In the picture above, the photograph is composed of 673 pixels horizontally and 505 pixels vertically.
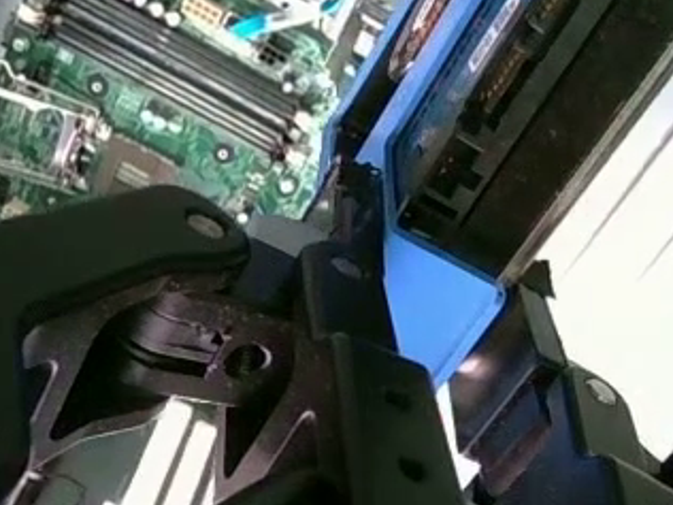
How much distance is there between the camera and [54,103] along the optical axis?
1.530 feet

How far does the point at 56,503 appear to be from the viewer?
0.416 meters

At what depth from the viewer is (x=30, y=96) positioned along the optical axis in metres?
0.460

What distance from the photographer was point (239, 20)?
0.400 metres

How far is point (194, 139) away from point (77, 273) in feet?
1.274

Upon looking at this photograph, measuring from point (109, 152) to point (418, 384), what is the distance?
0.410 metres

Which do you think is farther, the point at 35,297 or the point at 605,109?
the point at 605,109

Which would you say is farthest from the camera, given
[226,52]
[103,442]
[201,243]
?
[103,442]

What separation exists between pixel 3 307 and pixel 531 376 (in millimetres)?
77

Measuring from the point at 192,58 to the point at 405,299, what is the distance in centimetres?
34.4

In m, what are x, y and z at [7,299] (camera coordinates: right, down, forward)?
(-0.031, 0.005, 0.082)

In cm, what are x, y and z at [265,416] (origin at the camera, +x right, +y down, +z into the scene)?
(-0.9, 2.2, 11.2)

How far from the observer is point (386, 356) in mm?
95

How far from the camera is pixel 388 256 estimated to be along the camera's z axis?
0.424ft

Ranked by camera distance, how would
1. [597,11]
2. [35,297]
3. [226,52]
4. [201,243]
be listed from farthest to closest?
[226,52]
[597,11]
[201,243]
[35,297]

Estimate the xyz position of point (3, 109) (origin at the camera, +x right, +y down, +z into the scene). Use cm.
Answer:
(-18.0, -7.7, 47.3)

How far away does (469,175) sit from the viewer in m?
0.138

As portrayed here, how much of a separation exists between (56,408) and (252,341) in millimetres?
26

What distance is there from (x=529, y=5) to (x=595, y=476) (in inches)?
2.80

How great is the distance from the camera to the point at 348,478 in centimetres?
7.6

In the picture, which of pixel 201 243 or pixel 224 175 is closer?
pixel 201 243

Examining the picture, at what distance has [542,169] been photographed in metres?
0.135
